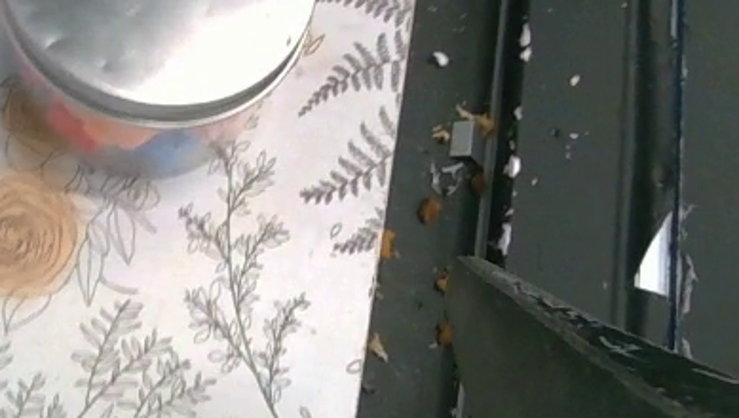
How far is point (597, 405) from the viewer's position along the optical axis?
3.82 inches

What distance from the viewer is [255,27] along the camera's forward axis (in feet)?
0.679

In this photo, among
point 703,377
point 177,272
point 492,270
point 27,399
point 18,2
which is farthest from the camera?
point 177,272

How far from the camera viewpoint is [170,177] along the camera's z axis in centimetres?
25.3

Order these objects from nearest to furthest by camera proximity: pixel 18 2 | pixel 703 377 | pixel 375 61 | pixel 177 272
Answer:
pixel 703 377 → pixel 18 2 → pixel 177 272 → pixel 375 61

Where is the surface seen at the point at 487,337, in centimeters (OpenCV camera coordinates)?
(1.7, 2.0, 13.2)

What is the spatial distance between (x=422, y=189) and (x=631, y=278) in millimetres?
75

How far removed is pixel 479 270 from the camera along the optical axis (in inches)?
5.44

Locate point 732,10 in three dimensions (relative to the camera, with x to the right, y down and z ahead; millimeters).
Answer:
(136, -76, 338)

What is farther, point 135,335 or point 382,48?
point 382,48

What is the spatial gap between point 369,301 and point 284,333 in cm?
3.0

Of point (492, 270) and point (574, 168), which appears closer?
point (492, 270)

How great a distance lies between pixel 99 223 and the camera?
242 mm

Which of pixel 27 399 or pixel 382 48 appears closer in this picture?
pixel 27 399

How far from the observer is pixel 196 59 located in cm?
20.0

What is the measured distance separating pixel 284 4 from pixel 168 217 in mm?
80

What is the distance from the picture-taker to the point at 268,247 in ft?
0.848

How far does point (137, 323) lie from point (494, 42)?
0.579 ft

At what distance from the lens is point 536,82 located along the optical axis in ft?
1.002

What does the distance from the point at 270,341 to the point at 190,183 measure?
55 mm

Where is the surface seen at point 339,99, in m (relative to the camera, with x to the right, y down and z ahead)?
(-0.011, -0.037, 0.279)

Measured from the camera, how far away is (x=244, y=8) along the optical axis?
20.7 cm
